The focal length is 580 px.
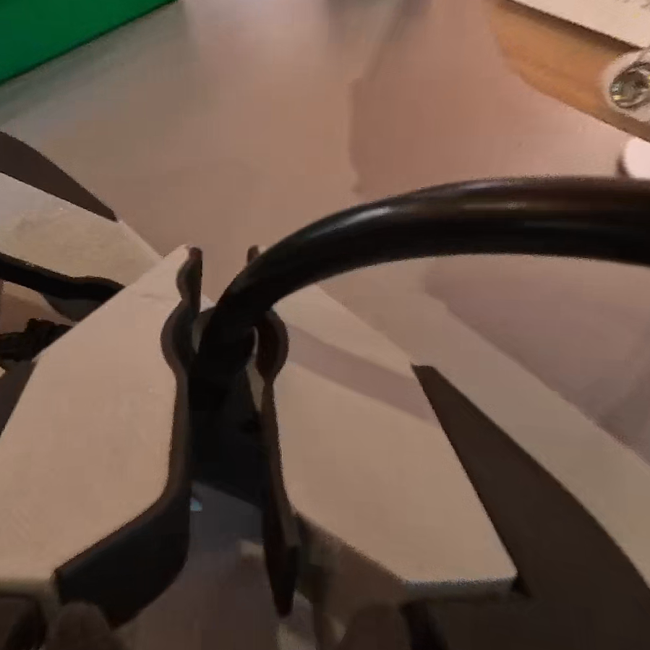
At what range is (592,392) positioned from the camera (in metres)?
0.22

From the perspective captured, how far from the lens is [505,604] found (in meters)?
0.07

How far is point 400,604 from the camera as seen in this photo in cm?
6.6

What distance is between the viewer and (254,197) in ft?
0.93

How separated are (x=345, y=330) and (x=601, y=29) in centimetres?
13.8

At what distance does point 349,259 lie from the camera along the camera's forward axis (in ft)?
0.27

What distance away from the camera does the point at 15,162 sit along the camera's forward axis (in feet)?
0.53

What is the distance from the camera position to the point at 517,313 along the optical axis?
24.2 centimetres

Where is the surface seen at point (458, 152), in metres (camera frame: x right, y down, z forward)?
(0.061, -0.086, 0.297)

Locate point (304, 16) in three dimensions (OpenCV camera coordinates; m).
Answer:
(-0.017, -0.205, 0.379)

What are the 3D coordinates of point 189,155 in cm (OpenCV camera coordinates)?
(-7.5, -9.3, 30.4)

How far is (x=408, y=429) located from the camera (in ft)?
0.29

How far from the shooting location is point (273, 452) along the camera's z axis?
0.08 metres
